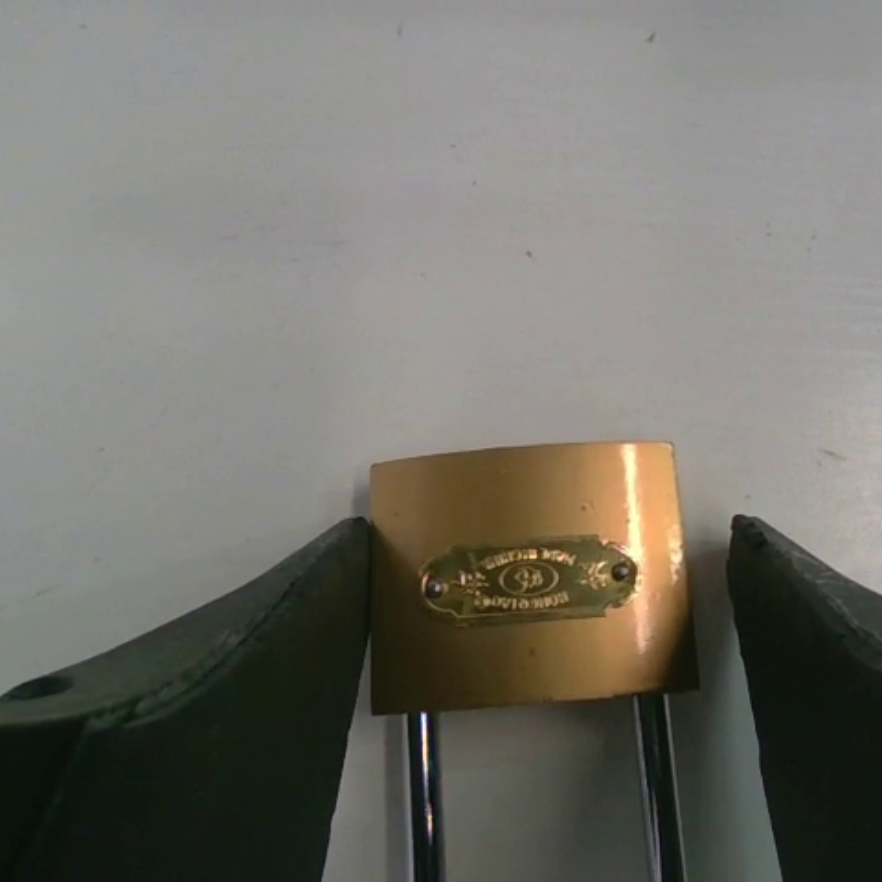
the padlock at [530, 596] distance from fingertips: 0.018 m
